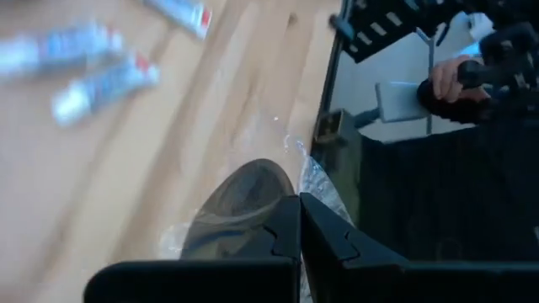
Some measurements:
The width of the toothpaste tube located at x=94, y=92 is 2.9 cm.
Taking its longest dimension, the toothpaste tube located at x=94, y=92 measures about 10.0 cm.
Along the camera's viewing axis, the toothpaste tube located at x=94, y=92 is 25.0 cm out.
